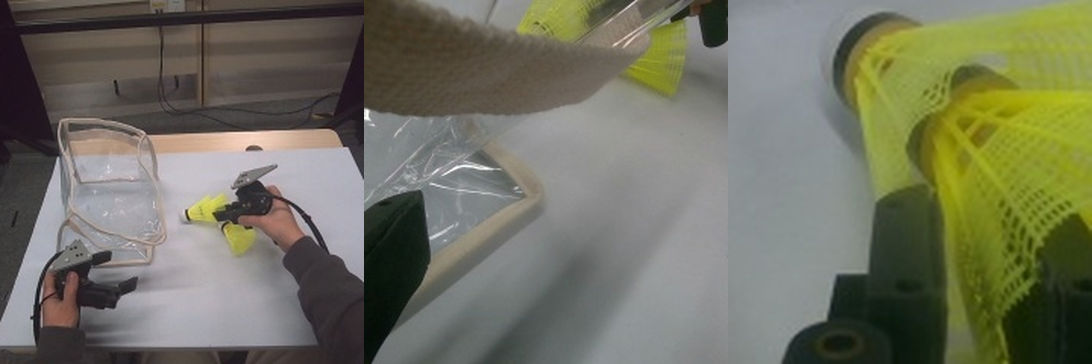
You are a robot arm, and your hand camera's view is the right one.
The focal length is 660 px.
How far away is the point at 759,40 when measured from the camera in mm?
196

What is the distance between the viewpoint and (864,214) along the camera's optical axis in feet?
0.516

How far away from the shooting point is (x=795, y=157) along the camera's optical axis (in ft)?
0.557

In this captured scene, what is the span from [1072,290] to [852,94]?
94 millimetres

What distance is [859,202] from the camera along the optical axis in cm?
15.9

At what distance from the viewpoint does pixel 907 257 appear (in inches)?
3.11

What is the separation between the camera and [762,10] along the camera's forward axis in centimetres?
20.3

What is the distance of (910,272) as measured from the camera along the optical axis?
0.248ft

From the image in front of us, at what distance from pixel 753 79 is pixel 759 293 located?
0.067m

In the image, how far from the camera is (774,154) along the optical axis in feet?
0.561

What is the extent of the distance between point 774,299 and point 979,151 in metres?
0.067

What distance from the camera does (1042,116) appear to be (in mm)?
112

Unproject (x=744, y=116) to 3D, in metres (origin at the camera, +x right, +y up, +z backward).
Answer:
(-0.045, 0.018, -0.180)

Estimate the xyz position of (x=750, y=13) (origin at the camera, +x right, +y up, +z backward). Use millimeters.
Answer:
(-49, 52, -203)

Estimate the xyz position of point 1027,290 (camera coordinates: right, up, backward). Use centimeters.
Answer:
(1.4, -1.3, -8.0)

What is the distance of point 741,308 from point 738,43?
0.283 feet

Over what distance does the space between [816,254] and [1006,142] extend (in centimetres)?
6.5
